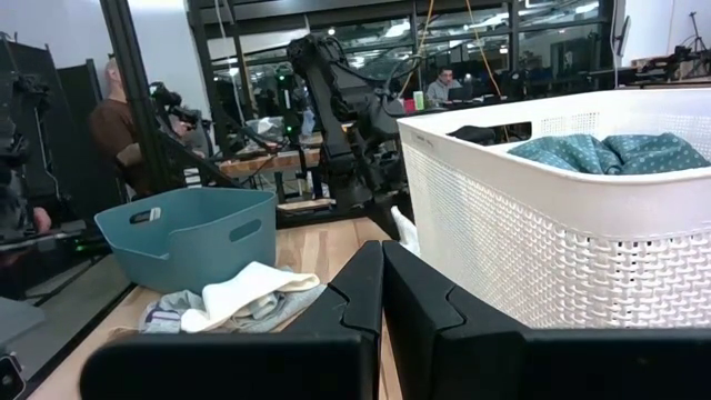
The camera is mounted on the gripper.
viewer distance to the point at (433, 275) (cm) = 8.0
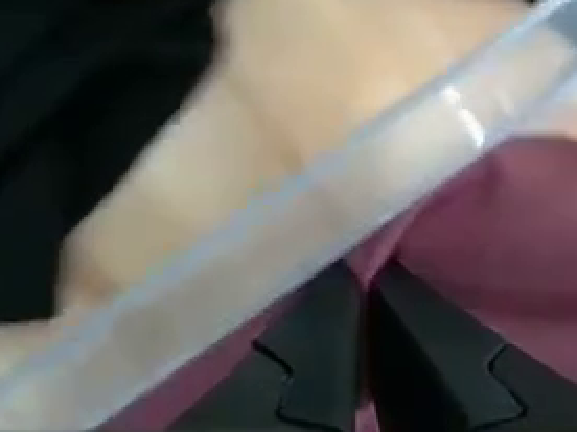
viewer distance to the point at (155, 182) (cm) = 22.9
